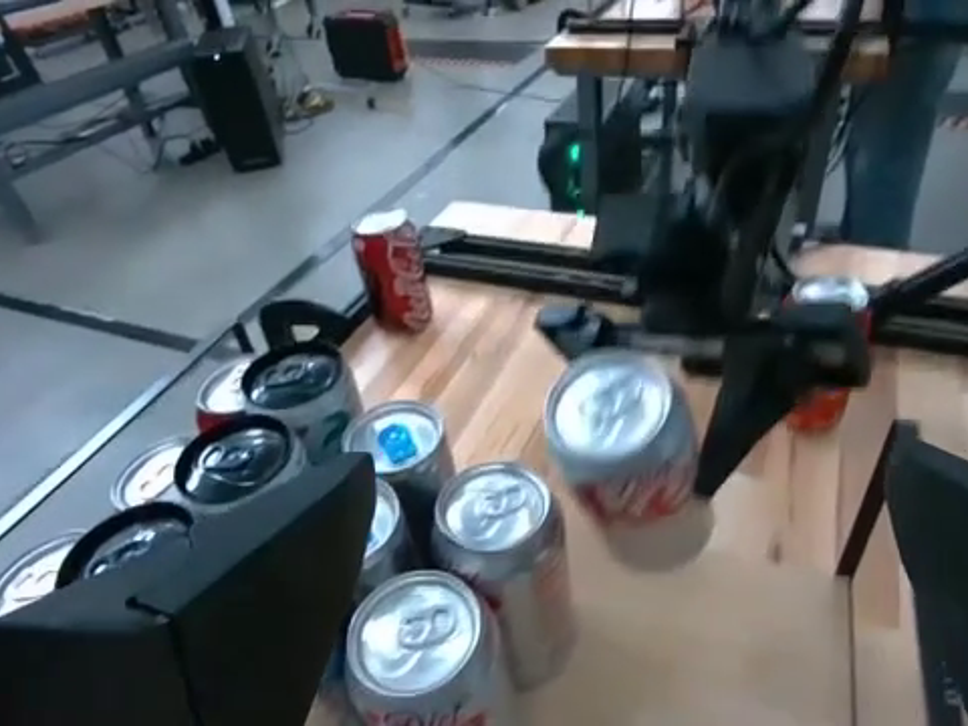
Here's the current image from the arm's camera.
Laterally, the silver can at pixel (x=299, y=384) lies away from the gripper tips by 14.1 cm to the left.
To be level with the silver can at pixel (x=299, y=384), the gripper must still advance 22.1 cm.
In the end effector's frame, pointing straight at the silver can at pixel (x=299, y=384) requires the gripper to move down.
